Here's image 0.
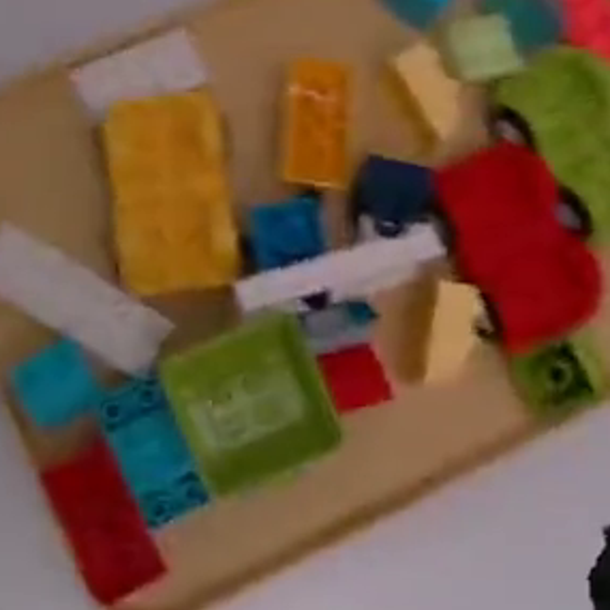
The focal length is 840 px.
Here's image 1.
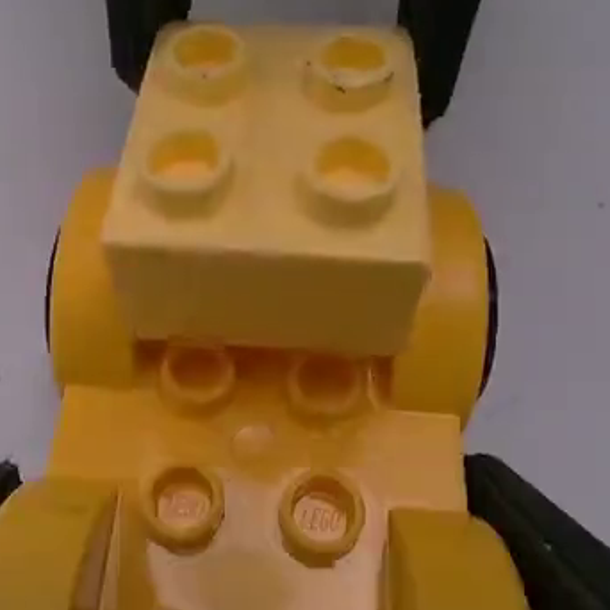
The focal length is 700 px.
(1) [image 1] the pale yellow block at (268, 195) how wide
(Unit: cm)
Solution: The pale yellow block at (268, 195): about 3.3 cm.
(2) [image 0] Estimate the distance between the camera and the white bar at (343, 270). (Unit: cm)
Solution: I'd say 37.5 cm.
